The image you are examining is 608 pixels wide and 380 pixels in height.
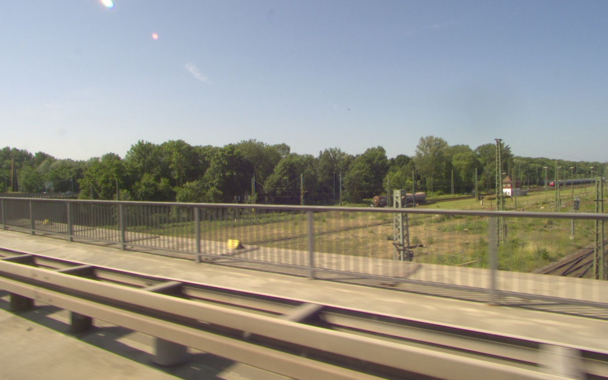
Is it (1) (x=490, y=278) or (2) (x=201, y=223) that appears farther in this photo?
(1) (x=490, y=278)

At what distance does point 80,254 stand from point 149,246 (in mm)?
1458

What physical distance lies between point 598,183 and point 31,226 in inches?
1430

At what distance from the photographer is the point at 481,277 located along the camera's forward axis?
1465 inches

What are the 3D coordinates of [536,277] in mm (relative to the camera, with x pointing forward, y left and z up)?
(38803, -22921, -8297)

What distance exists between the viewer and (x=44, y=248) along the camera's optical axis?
344 inches

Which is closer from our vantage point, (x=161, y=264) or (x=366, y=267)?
(x=161, y=264)

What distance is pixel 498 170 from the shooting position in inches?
2064

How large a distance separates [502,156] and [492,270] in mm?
18804

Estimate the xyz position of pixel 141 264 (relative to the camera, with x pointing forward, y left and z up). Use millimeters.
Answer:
(6776, 2797, -1233)

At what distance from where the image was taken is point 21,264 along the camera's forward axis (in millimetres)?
4575

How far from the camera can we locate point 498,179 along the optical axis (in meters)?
52.3

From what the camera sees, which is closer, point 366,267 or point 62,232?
point 62,232

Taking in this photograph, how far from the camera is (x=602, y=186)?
30436 millimetres

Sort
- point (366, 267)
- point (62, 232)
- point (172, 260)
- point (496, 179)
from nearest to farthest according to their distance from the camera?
1. point (172, 260)
2. point (62, 232)
3. point (366, 267)
4. point (496, 179)

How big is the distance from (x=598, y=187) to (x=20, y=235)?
36731 mm

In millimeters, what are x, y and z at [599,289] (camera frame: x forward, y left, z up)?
(31273, -23502, -7642)

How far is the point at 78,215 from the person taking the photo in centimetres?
926

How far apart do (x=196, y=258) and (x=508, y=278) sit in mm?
37814

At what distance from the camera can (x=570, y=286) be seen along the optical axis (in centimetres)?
3538

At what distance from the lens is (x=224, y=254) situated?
7.34m

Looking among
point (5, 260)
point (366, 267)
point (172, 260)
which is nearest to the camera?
point (5, 260)

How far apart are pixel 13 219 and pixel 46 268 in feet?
31.4
